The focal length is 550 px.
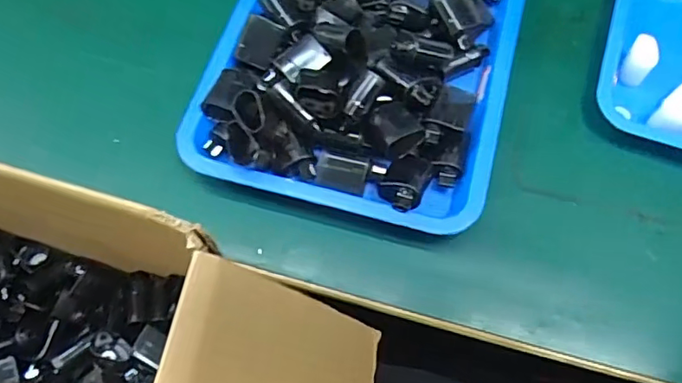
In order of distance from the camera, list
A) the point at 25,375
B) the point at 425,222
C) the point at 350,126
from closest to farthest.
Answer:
the point at 425,222
the point at 350,126
the point at 25,375

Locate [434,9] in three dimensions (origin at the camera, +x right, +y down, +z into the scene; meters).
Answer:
(0.089, -0.172, 0.521)

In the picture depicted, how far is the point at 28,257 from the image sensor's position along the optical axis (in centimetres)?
57.8

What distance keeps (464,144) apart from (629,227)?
0.159m

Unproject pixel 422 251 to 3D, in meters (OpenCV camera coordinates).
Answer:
(0.070, 0.051, 0.467)

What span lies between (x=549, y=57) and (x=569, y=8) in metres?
0.062

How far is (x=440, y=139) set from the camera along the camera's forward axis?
47.2cm

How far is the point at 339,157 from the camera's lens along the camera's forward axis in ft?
1.555

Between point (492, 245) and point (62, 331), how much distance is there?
0.438m

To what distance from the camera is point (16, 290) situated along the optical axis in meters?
0.552

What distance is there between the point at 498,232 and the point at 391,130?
128 millimetres

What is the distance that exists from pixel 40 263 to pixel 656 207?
0.590 metres

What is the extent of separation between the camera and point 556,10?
56.8cm

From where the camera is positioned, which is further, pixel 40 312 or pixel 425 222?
pixel 40 312

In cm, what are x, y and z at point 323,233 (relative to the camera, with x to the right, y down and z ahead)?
(-1.5, 3.7, 47.7)

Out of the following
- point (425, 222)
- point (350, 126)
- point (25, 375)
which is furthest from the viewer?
point (25, 375)

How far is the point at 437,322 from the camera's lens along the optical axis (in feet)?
1.453

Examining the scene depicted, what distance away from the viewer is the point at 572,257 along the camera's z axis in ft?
1.543

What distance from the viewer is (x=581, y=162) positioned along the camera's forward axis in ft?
1.656

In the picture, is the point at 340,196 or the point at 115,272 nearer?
the point at 340,196

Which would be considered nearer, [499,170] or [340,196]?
[340,196]

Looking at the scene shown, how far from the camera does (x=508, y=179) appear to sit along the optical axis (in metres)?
0.491

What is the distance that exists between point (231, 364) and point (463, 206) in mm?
223
